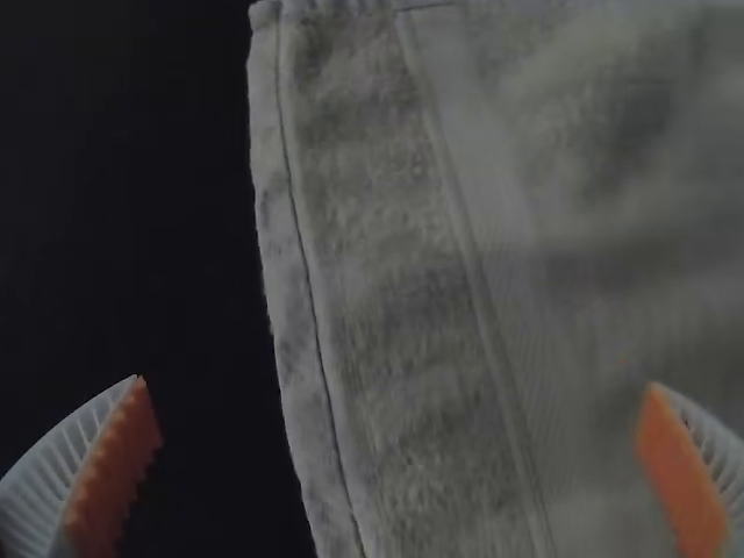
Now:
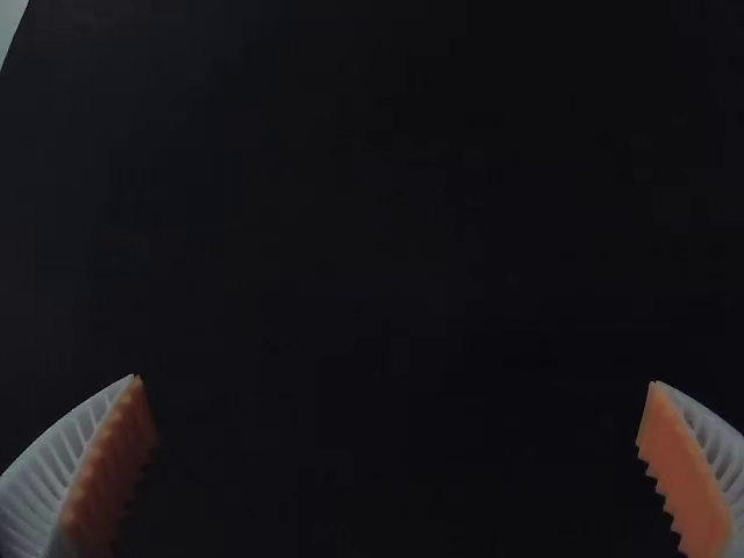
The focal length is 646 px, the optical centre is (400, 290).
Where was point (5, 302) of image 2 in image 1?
out of view
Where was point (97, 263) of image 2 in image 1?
out of view
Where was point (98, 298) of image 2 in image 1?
out of view
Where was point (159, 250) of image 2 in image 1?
out of view
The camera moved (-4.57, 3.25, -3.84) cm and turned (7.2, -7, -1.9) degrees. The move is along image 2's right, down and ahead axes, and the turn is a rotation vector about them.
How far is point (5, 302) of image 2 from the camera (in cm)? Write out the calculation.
In image 1: out of view, so can't triangulate
Estimated depth ≈ 23.8 cm
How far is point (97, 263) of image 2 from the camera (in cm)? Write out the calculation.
In image 1: out of view, so can't triangulate
Estimated depth ≈ 24.6 cm
